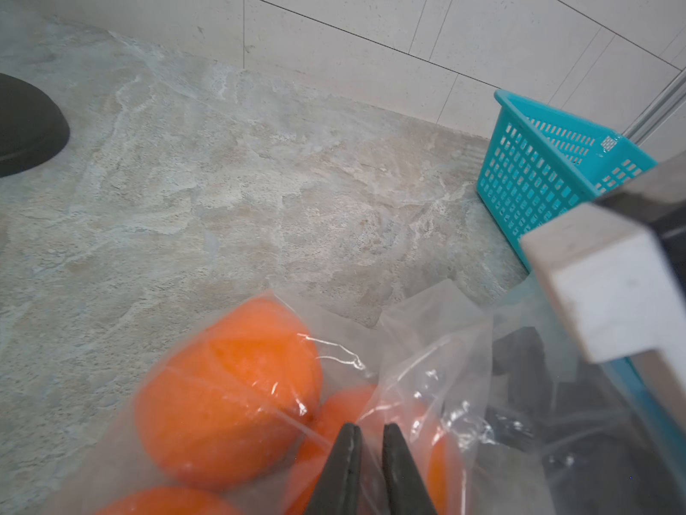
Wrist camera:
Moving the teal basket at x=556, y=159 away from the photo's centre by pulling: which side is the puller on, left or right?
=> right
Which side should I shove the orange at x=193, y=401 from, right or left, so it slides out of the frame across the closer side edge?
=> right
